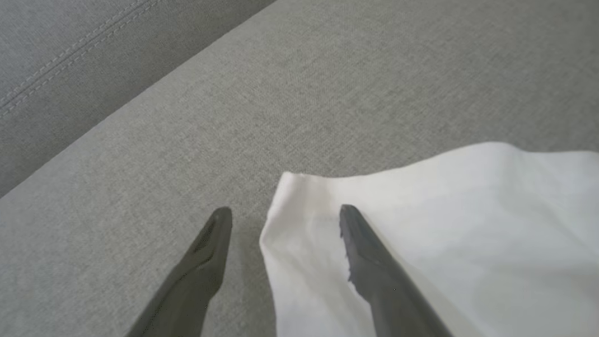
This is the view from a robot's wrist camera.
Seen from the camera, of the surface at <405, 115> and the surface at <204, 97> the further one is the surface at <204, 97>.
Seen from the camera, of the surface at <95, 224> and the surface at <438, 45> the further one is the surface at <438, 45>.
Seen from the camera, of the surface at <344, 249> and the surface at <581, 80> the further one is the surface at <581, 80>.
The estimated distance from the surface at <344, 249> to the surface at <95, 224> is 11.1 cm.
